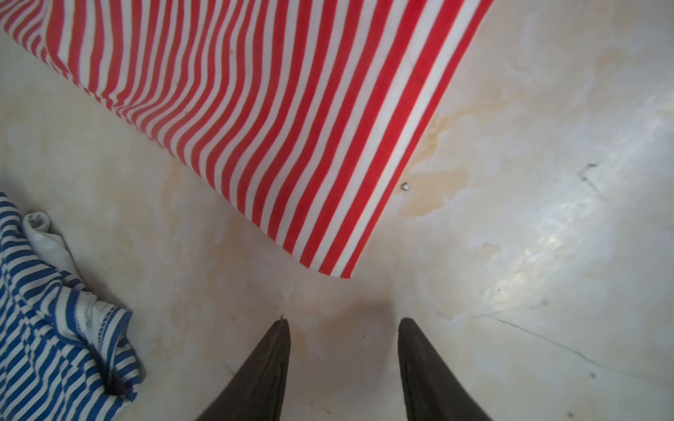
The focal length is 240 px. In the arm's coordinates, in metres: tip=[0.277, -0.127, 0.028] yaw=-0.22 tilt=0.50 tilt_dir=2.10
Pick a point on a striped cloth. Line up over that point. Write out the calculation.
Striped cloth: pixel (289, 95)
Where the gripper would land: (352, 310)
Gap right in the picture ≈ -0.028 m
Gap up in the picture ≈ 0.095 m
Picture right, in the arm's axes = (cos(yaw), sin(yaw)) = (cos(-0.22), sin(-0.22)) = (0.976, -0.218)
Picture up, in the arm's axes = (-sin(yaw), cos(yaw)) = (0.218, 0.976)
Move = gap right × picture right + gap up × picture up = -0.028 × (0.976, -0.218) + 0.095 × (0.218, 0.976) = (-0.007, 0.099) m
Goal = tip + move = (0.277, -0.127) + (-0.007, 0.099) = (0.270, -0.028) m
Length of the move = √((-0.007)² + 0.099²) = 0.099 m
Lined up to begin with (within 0.02 m)? 0.099 ≥ 0.02, so no
